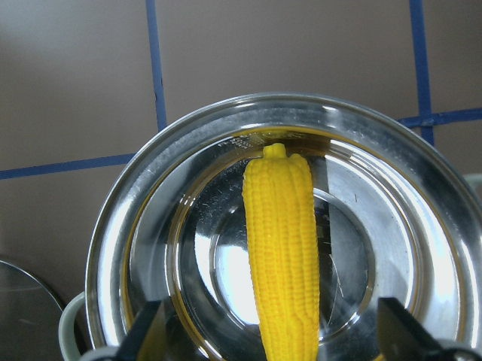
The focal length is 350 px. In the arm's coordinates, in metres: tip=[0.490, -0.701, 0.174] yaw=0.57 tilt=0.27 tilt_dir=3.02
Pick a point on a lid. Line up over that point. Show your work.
Lid: at (399, 222)
Going straight down, the gripper lands at: (284, 276)
Error right in the image: about 0.075 m
Error up in the image: about 0.034 m
Image right, in the arm's axes = (cos(yaw), sin(yaw)) = (cos(0.57), sin(0.57)) = (0.842, 0.540)
Image up, in the arm's axes = (-sin(yaw), cos(yaw)) = (-0.540, 0.842)
Move = error right * image right + error up * image up = 0.075 * (0.842, 0.540) + 0.034 * (-0.540, 0.842) = (0.045, 0.069) m
New position = tip + move = (0.490, -0.701) + (0.045, 0.069) = (0.535, -0.632) m
Length of the move = sqrt(0.045^2 + 0.069^2) = 0.082 m
Lined up already (within 0.02 m)? 0.082 >= 0.02, so no
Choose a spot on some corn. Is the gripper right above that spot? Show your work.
Corn: at (279, 186)
Going straight down, the gripper lands at: (284, 276)
Error right in the image: about -0.001 m
Error up in the image: about 0.059 m
Image right, in the arm's axes = (cos(yaw), sin(yaw)) = (cos(0.57), sin(0.57)) = (0.842, 0.540)
Image up, in the arm's axes = (-sin(yaw), cos(yaw)) = (-0.540, 0.842)
Move = error right * image right + error up * image up = -0.001 * (0.842, 0.540) + 0.059 * (-0.540, 0.842) = (-0.033, 0.049) m
New position = tip + move = (0.490, -0.701) + (-0.033, 0.049) = (0.457, -0.652) m
Length of the move = sqrt((-0.033)^2 + 0.049^2) = 0.059 m
Lined up (within 0.02 m)? 0.059 >= 0.02, so no
